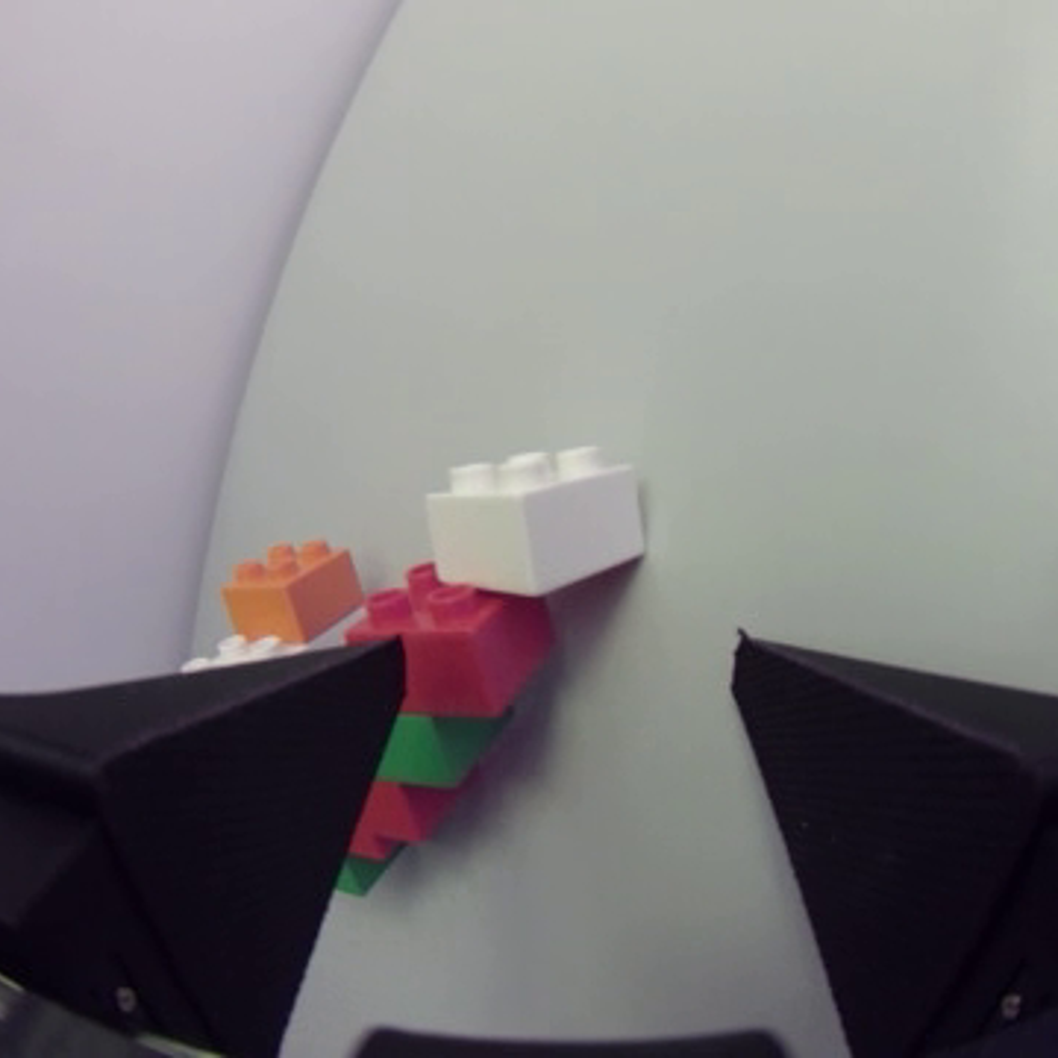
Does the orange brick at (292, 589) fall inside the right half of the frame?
no

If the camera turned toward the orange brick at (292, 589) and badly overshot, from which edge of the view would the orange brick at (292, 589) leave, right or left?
right

